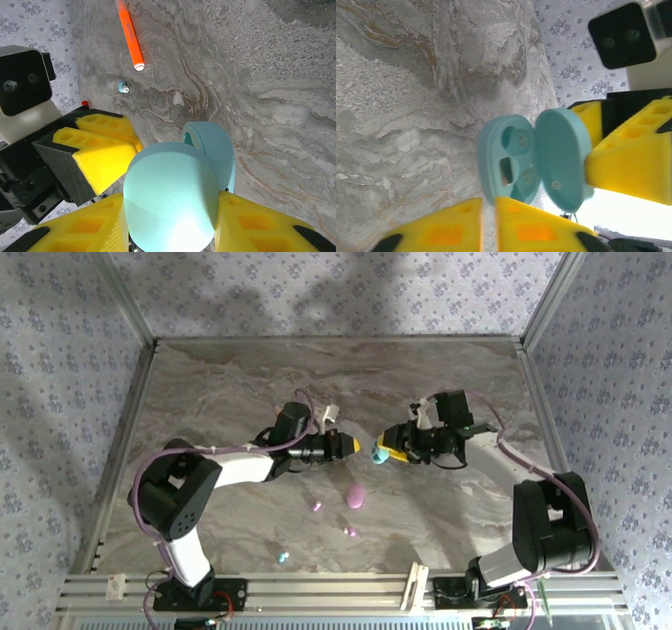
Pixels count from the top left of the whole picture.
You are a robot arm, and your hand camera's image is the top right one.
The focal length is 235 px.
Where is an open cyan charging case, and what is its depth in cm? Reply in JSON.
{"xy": [556, 156], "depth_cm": 12.8}
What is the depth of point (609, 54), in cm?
17.1
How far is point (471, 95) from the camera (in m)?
0.269
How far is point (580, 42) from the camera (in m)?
0.571
